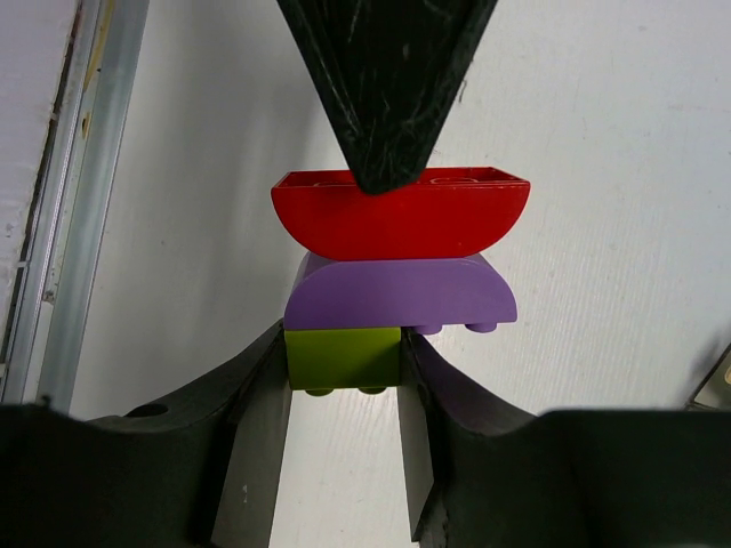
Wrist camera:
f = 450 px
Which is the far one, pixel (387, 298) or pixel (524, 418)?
pixel (387, 298)
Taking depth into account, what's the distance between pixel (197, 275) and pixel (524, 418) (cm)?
25.7
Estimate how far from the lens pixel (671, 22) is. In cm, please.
33.9
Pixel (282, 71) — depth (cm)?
29.5
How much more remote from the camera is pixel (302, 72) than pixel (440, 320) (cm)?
17.6
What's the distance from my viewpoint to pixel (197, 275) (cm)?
28.9
